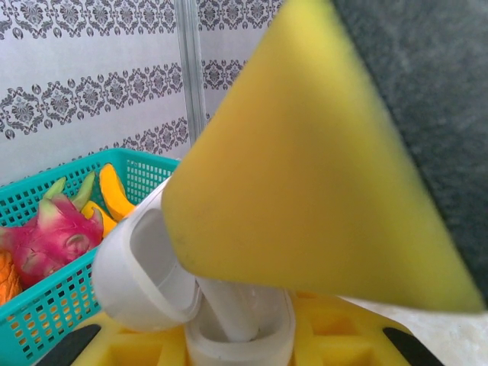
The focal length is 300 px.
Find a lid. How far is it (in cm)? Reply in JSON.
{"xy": [145, 290], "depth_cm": 4.6}
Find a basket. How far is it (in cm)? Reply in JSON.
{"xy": [36, 319], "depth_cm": 28.1}
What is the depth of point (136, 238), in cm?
5.4
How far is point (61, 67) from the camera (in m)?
0.49
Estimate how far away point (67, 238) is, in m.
0.35
